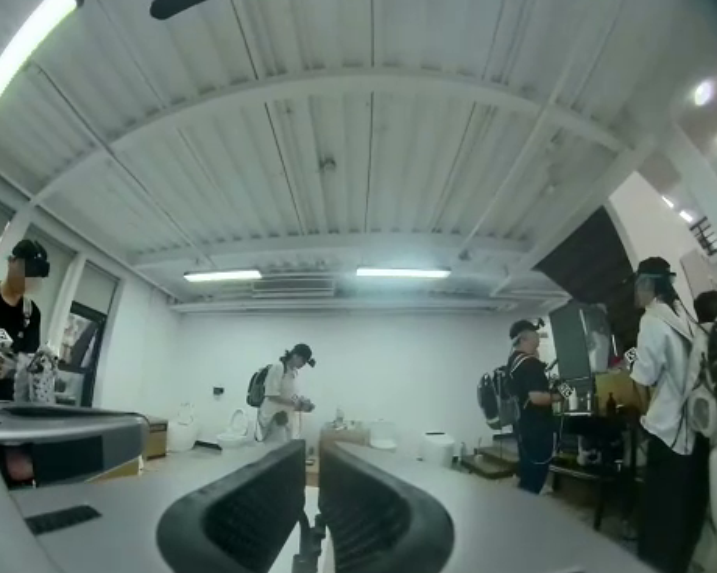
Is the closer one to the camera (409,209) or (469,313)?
(409,209)

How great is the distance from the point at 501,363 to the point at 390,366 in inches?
75.64

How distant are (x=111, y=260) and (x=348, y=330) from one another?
377.3cm

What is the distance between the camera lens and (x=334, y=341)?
3.629 metres

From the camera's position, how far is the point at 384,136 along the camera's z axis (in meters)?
1.674

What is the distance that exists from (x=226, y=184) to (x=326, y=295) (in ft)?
6.795

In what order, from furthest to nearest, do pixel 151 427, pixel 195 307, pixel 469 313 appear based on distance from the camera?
pixel 469 313
pixel 195 307
pixel 151 427

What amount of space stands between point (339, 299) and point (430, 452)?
2.568m

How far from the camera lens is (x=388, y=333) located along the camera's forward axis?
12.224 ft

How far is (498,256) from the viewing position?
116.85 inches

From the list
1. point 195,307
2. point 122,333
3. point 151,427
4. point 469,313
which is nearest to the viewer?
point 151,427

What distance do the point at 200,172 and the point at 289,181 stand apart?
2.616ft

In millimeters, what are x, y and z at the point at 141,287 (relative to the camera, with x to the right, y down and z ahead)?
(-3367, -122, 2760)

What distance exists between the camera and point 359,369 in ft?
11.326

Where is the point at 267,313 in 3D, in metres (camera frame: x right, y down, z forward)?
(-1.555, 0.445, 3.783)

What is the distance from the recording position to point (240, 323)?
3689 millimetres

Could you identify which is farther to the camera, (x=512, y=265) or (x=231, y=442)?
(x=512, y=265)

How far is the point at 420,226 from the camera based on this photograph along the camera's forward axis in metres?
2.621

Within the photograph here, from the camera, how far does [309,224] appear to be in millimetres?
2530

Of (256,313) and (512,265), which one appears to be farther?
(256,313)

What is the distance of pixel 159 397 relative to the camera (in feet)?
9.036

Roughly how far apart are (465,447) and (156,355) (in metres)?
5.219

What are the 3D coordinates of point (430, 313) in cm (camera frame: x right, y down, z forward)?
(122.4, 43.7, 391.7)
